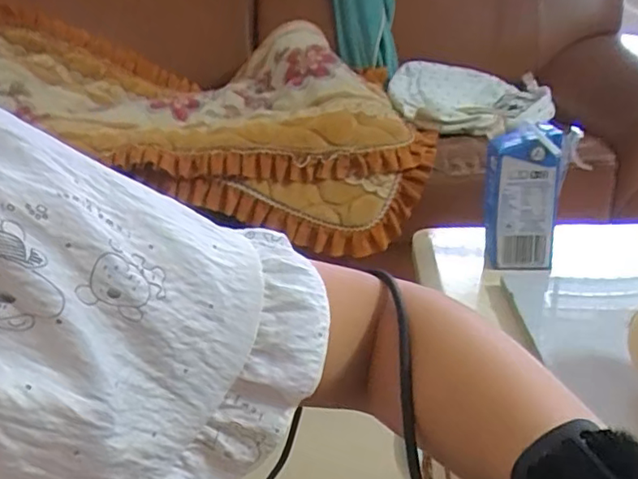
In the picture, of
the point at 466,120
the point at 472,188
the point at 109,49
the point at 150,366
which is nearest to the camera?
the point at 150,366

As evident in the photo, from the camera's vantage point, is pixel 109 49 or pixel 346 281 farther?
pixel 109 49

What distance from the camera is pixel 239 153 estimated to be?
40.59 inches

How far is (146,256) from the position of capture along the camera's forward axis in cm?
22.5

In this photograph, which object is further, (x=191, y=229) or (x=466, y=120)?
(x=466, y=120)

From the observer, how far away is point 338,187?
106.7 centimetres

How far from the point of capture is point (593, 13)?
4.242 ft

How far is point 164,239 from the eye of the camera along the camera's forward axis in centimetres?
23.2

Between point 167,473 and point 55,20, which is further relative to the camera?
point 55,20

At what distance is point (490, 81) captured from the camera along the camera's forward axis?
1481 mm

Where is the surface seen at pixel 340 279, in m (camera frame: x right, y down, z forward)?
(0.012, 0.023, 0.336)

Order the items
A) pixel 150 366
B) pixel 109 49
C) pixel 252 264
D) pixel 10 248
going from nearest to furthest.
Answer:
pixel 10 248 → pixel 150 366 → pixel 252 264 → pixel 109 49

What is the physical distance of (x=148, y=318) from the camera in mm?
222

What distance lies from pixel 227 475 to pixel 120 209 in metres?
0.136

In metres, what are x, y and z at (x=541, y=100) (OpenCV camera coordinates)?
(0.463, -0.289, 1.212)

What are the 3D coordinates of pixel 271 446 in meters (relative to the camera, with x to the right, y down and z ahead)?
(-0.022, 0.094, 0.265)

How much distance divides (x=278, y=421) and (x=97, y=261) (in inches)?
4.38

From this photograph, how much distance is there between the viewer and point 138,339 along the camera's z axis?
0.224m

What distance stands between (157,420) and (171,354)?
0.029 meters

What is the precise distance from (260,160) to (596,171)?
2.117 ft

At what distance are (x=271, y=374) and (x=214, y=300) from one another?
0.135 feet

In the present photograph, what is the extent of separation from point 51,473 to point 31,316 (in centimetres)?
6.2

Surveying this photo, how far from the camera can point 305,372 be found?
254mm
